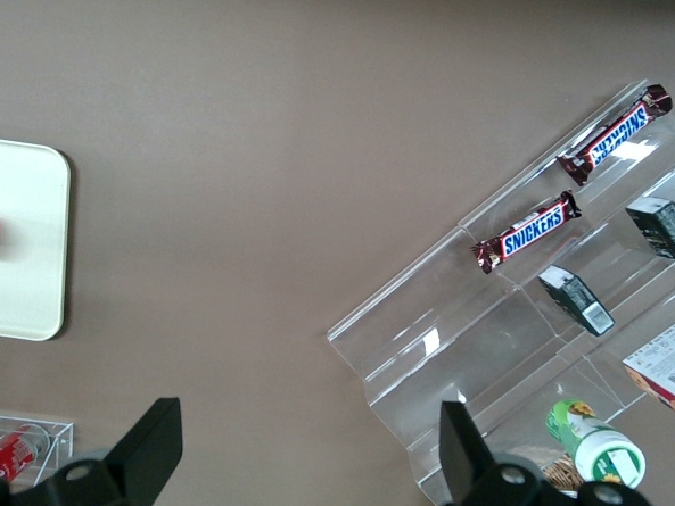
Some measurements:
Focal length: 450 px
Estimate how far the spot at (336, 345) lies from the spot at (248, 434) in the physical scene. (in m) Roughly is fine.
approximately 0.18 m
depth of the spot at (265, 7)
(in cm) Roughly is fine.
approximately 54 cm
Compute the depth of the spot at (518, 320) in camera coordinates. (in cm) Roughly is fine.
approximately 60 cm
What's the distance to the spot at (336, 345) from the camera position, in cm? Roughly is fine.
approximately 60 cm
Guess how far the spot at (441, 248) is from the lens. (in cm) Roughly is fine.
approximately 58 cm
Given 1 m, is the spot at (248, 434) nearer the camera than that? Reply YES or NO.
YES
